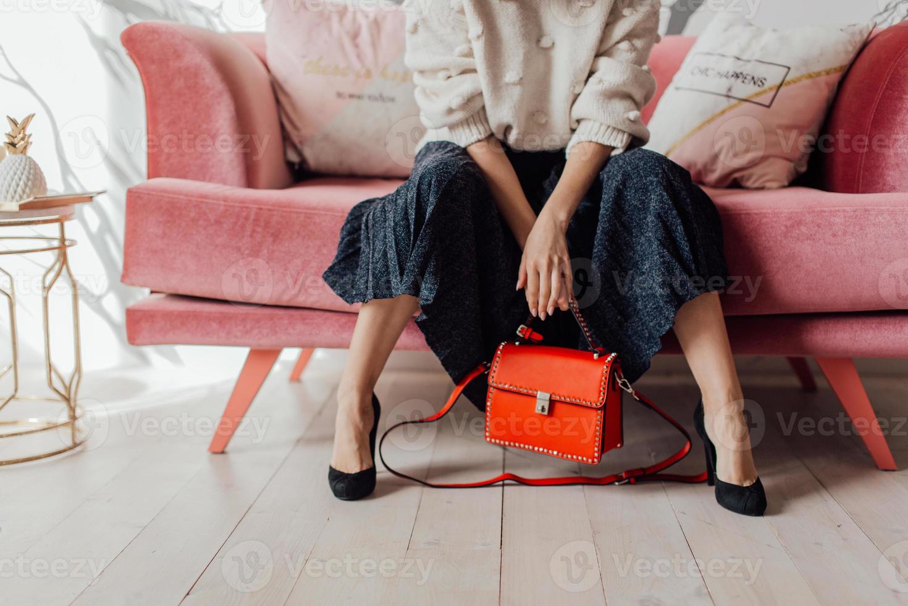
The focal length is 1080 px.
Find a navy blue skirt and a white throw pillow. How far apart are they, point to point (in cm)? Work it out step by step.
Navy blue skirt: pixel (481, 256), depth ≈ 180.7 cm
White throw pillow: pixel (752, 101), depth ≈ 217.9 cm
Difference across the image ≈ 64.7 cm
Depth difference = 217.9 - 180.7 = 37.2 cm
Total distance = sqrt(difference across the image^2 + depth difference^2) = sqrt(64.7^2 + 37.2^2) = 74.6 cm
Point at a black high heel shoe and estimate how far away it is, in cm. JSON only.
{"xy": [724, 489], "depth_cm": 170.4}
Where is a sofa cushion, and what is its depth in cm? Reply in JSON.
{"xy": [239, 237], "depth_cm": 188.4}
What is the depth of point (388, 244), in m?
1.740
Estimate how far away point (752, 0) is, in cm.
250.5
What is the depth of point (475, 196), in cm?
177.1
